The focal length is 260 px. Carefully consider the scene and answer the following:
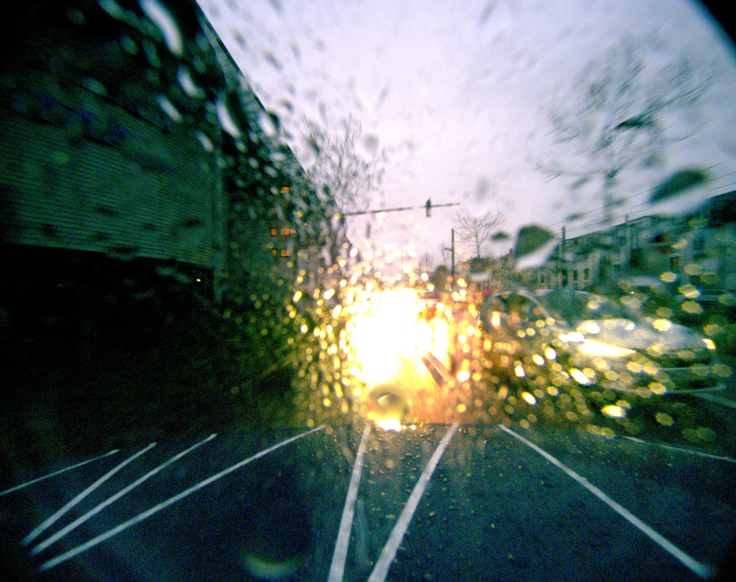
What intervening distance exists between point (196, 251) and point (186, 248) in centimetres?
112

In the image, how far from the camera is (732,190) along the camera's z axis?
6.25 m

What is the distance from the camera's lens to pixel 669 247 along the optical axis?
7175mm

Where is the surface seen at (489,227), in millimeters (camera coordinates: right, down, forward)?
(10808, -6013, 23339)

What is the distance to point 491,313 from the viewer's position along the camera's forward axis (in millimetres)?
6228

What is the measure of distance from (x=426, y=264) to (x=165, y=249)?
3943cm

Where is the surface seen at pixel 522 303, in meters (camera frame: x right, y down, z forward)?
(3.25, 0.22, 5.50)

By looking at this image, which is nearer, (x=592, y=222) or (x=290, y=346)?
(x=290, y=346)

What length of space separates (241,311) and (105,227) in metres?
9.27

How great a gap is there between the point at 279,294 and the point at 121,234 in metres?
20.8

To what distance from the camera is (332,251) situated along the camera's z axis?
49.8 metres

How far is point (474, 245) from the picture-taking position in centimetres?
2318

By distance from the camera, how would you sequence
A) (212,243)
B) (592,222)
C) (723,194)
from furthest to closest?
(212,243) → (592,222) → (723,194)

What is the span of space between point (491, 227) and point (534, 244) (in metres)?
66.9

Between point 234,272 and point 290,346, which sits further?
point 234,272

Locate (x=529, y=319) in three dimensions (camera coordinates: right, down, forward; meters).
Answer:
(3.75, 0.60, 6.06)

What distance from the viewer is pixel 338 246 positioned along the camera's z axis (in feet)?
186

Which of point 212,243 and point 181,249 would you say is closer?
point 181,249

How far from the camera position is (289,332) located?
31.4 feet

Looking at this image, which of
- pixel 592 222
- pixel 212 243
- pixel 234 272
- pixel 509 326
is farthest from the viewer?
pixel 234 272

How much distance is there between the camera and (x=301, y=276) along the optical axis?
1500 inches

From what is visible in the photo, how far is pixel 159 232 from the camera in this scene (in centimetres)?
1669

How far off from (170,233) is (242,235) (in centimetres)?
1895
